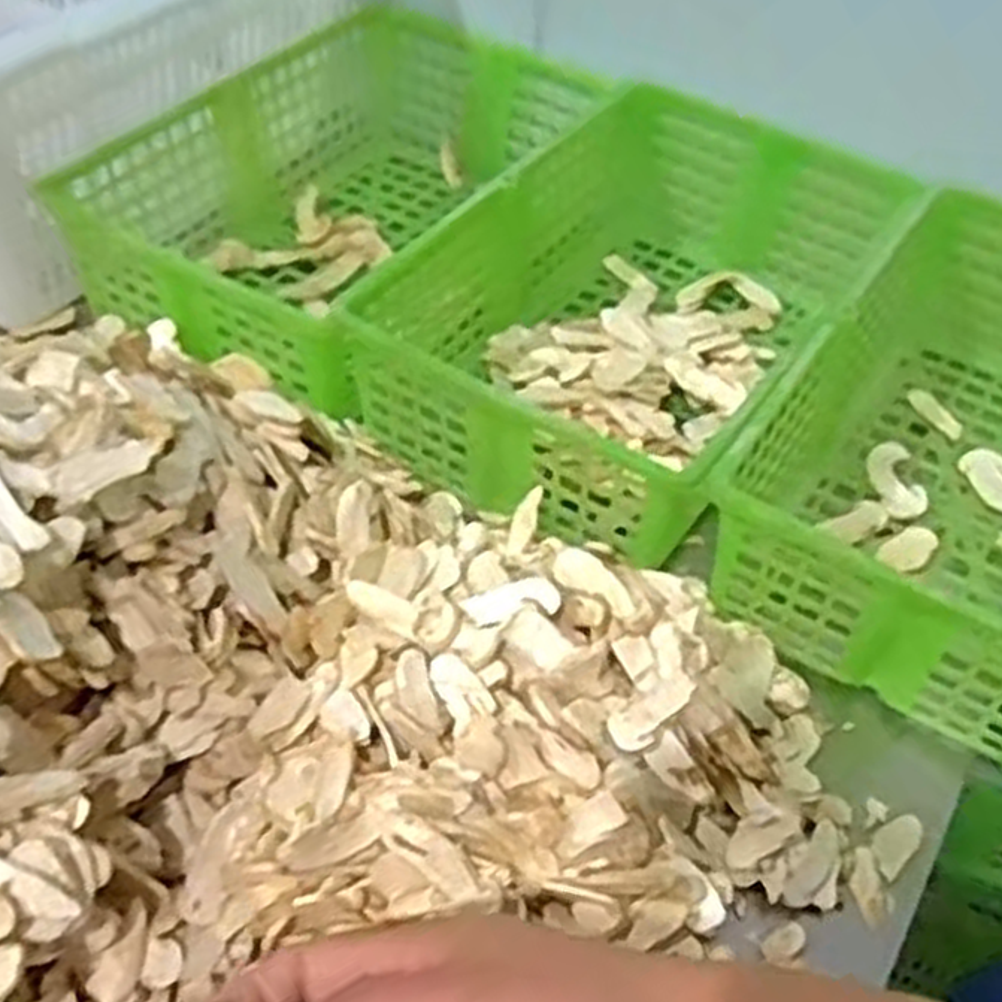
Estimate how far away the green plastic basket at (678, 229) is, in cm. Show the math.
Endpoints: (735, 114), (466, 502)
True size ≈ 28.2 cm
Apparent size = sqrt((735 - 466)^2 + (502 - 114)^2) = 472 px
Focal length ≈ 1170 px
Distance = focal length * true size / apparent size = 1170 * 28.2 / 472 = 69.9 cm
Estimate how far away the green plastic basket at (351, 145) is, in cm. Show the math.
Endpoints: (39, 195), (609, 87)
True size ≈ 38.4 cm
Apparent size = sqrt((609 - 39)^2 + (195 - 87)^2) = 580 px
Distance = focal length * true size / apparent size = 1170 * 38.4 / 580 = 77.5 cm
